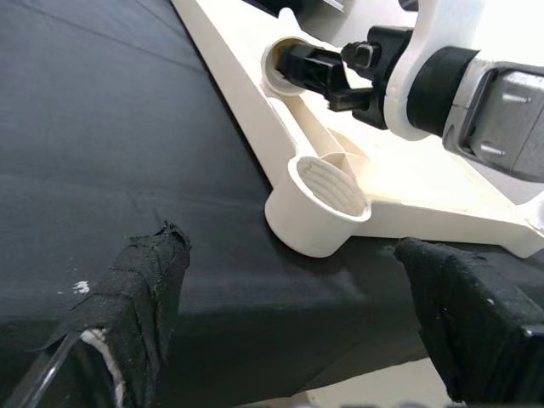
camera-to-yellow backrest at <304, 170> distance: not in the image
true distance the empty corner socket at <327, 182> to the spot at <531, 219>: 0.366 meters
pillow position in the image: no pillow visible
